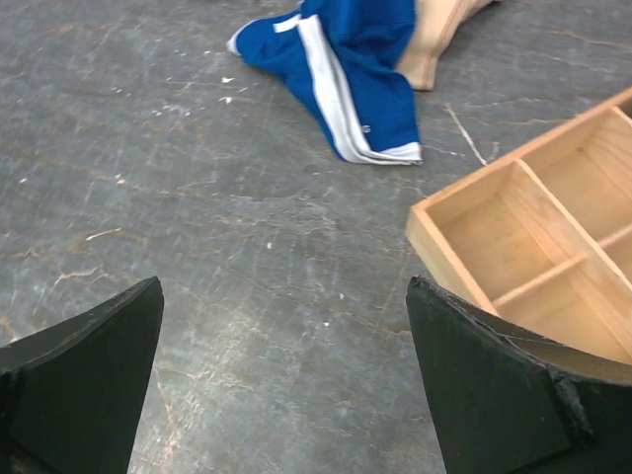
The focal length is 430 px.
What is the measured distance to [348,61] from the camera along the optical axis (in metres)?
0.35

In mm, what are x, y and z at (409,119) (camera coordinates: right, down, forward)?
(77, -97, 360)

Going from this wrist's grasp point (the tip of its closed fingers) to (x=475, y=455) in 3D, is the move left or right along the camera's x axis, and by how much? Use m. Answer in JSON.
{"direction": "right", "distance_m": 0.047}

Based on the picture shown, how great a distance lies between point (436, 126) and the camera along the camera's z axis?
371 millimetres

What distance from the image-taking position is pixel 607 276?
0.880 ft

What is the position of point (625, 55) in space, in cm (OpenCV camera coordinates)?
(25.9, -15.2, 37.3)

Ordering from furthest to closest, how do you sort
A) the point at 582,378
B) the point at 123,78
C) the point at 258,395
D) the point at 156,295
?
the point at 123,78, the point at 258,395, the point at 156,295, the point at 582,378

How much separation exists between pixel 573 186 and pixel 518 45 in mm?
143

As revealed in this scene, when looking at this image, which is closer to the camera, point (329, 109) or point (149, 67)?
point (329, 109)

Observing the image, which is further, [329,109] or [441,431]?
[329,109]

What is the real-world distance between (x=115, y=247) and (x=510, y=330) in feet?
1.15

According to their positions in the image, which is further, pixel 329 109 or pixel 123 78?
pixel 123 78

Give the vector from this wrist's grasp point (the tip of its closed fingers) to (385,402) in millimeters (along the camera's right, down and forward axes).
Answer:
(59, 98, 149)

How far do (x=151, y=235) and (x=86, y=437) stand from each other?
0.973 feet

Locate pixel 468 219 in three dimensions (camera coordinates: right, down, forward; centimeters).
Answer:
(11.6, -1.3, 33.5)

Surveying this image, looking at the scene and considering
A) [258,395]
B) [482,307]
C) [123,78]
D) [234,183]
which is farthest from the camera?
[123,78]

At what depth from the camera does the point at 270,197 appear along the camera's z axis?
0.37 meters

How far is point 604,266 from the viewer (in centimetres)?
26.6

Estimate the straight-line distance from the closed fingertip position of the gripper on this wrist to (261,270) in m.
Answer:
0.20

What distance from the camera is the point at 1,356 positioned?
0.08 m

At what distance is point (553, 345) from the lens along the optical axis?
0.299 ft

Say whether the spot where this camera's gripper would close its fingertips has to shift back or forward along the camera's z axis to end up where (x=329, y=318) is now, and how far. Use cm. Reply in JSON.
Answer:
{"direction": "forward", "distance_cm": 17.5}

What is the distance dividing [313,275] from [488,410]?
0.25 meters

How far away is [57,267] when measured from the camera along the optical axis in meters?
0.37

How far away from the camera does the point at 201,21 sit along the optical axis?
0.45 m

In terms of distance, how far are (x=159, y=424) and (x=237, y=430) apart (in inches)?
2.39

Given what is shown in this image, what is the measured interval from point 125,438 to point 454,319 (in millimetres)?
93
